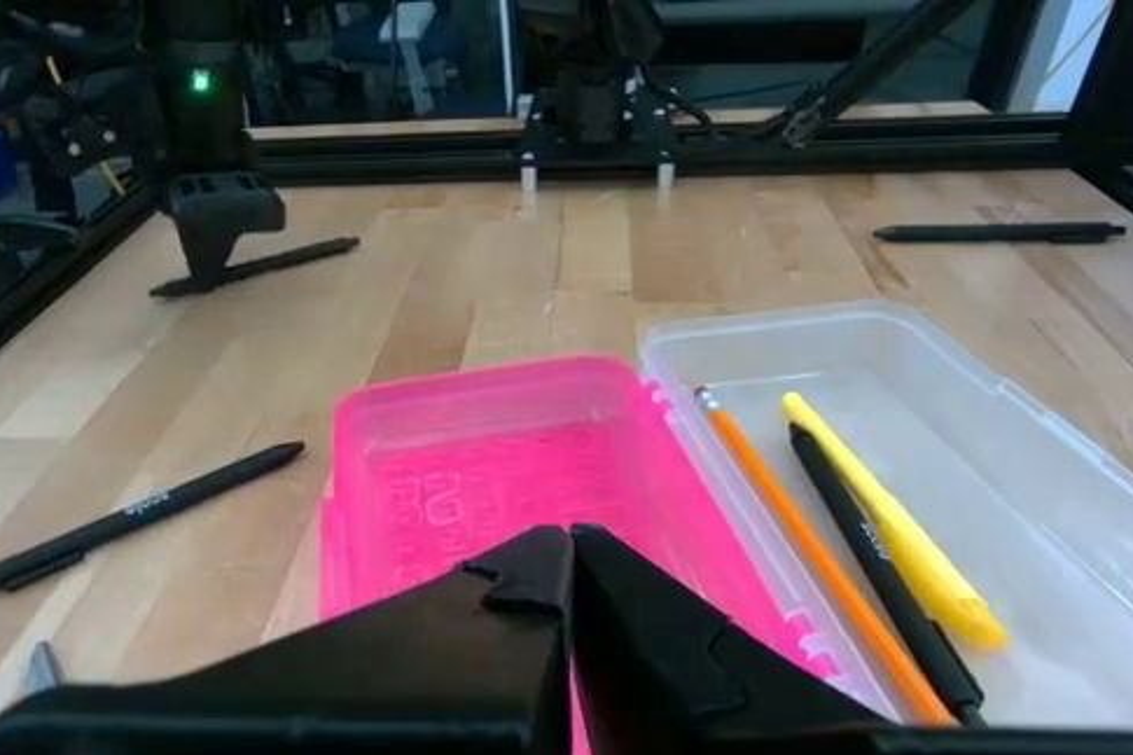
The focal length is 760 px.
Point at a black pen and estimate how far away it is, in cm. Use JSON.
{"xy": [57, 552], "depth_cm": 30.7}
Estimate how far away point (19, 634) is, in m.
0.280
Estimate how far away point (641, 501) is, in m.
0.310
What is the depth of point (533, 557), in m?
0.087
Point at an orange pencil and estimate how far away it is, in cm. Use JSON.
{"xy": [867, 620], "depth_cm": 25.1}
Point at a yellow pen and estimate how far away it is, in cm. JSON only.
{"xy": [940, 585], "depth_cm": 25.2}
